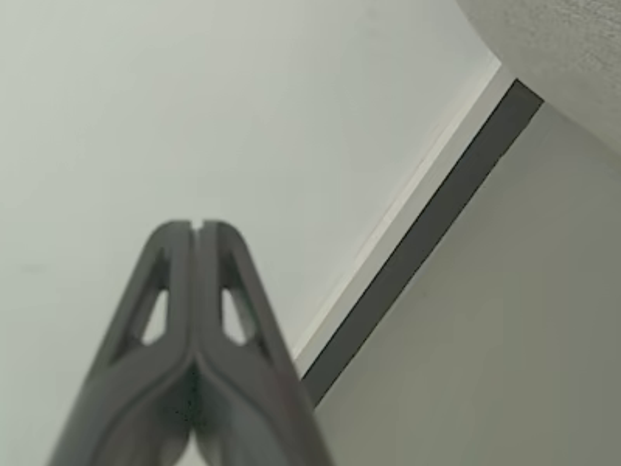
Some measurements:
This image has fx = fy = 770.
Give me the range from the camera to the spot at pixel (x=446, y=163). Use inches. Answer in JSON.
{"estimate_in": 30.7}
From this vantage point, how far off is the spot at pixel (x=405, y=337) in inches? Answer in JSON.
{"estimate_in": 33.1}
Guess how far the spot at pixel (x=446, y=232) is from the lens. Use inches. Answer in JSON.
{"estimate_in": 32.9}
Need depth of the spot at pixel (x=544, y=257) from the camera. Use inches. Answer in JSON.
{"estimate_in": 28.4}
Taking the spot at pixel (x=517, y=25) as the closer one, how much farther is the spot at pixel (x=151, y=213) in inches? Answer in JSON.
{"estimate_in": 14.8}
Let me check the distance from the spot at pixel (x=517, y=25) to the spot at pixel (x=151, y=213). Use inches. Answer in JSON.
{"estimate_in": 17.9}
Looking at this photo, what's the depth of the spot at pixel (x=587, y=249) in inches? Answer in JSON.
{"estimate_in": 26.9}
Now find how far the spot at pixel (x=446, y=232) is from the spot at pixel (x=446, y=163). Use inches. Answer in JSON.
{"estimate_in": 3.5}
